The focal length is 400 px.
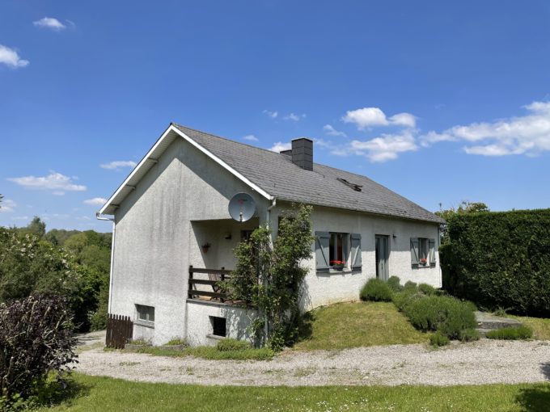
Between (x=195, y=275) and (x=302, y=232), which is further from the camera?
(x=195, y=275)

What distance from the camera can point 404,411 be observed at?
5.76m

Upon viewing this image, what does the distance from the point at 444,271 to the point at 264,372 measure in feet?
38.4

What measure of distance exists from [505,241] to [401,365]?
730 centimetres

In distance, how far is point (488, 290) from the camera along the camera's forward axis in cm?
1398

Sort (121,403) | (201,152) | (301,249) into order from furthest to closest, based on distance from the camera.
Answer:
(201,152), (301,249), (121,403)

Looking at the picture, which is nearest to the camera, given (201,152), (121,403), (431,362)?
(121,403)

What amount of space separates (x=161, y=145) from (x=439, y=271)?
1580cm

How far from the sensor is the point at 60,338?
274 inches

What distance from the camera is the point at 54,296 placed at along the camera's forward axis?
290 inches

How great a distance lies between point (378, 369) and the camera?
873 centimetres

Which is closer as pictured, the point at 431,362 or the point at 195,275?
the point at 431,362

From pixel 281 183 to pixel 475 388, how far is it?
27.4 feet

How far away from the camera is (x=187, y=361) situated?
10984mm

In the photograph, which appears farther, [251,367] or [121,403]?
[251,367]

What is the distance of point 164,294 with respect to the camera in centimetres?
1475

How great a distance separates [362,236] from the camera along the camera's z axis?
15.9 meters

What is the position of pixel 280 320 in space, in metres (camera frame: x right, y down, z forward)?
(0.15, 3.28, 11.55)

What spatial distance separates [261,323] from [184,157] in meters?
6.70

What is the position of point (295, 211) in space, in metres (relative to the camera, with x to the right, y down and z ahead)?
(0.65, 0.17, 12.72)

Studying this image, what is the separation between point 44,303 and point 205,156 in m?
7.88

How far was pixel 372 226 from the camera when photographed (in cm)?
1656

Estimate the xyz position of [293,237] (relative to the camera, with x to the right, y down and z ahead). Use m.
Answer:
(0.52, 0.91, 11.50)
